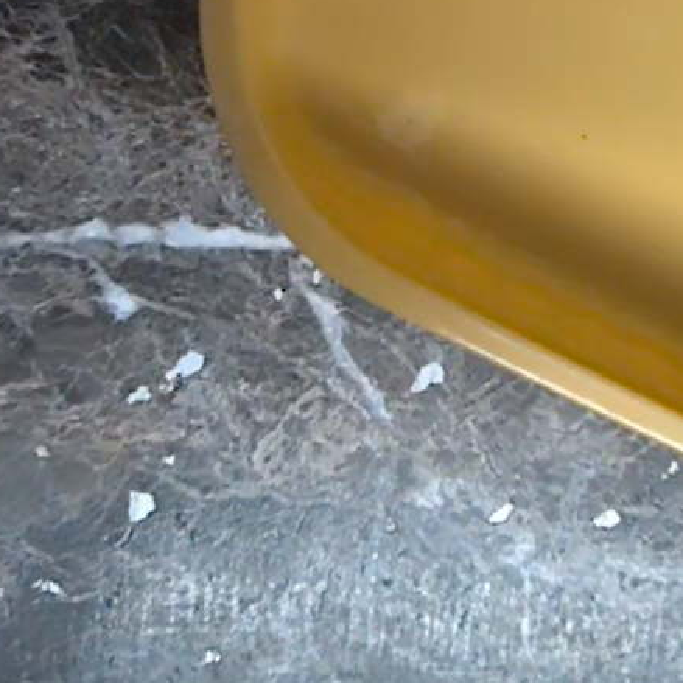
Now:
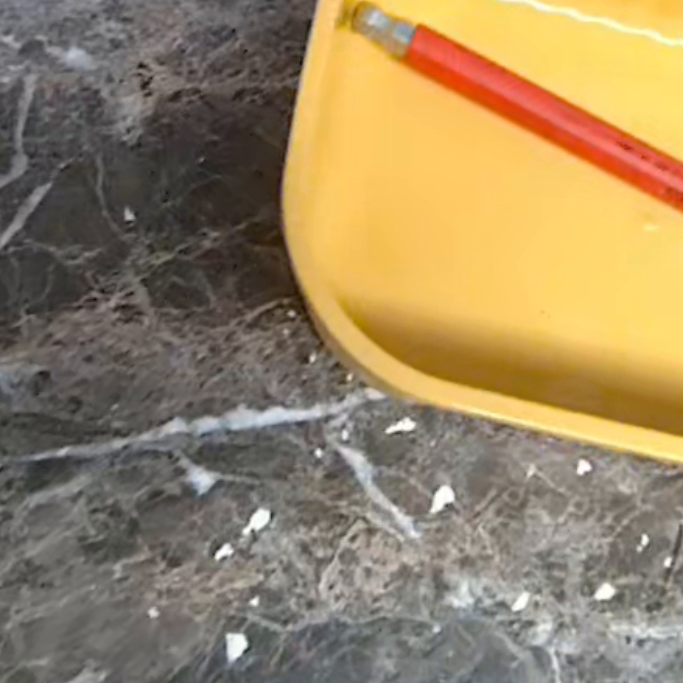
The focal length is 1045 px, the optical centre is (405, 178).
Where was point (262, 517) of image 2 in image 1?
[193, 361]
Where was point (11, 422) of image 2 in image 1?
out of view
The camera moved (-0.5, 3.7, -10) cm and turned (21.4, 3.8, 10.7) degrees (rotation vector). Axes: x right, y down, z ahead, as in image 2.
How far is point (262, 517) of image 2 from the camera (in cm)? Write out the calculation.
In image 1: (193, 361)
Lens distortion: small, but non-square pixels can throw off triangulation
Depth ≈ 29.5 cm
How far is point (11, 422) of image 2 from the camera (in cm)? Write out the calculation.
In image 1: out of view, so can't triangulate
Depth ≈ 29.2 cm
